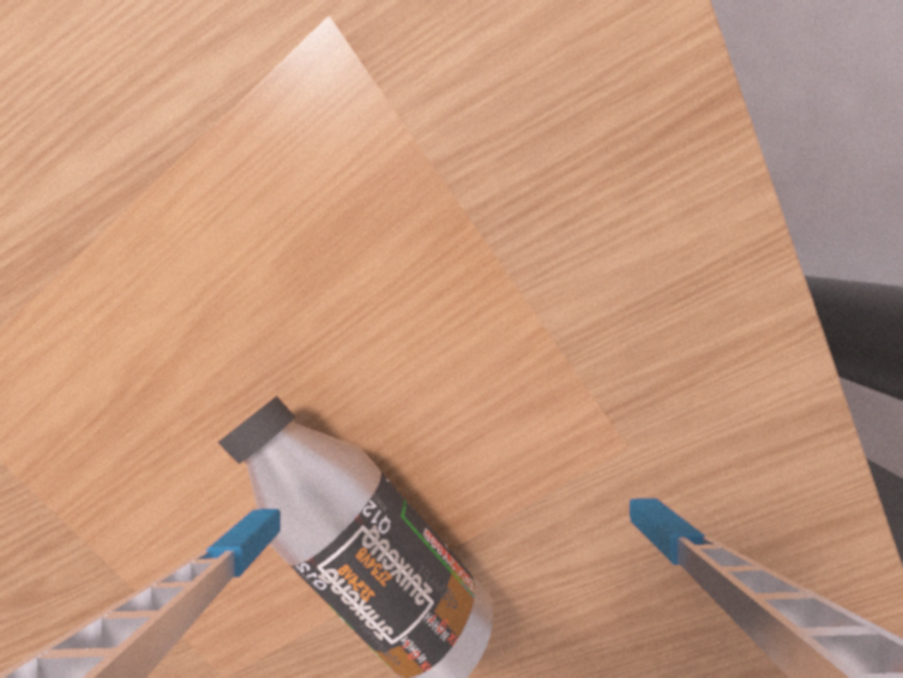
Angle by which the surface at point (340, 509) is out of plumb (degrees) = 47
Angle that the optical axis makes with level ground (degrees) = 76
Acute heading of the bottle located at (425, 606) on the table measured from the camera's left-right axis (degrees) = 52
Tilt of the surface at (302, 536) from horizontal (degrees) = 6
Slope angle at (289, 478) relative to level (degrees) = 37
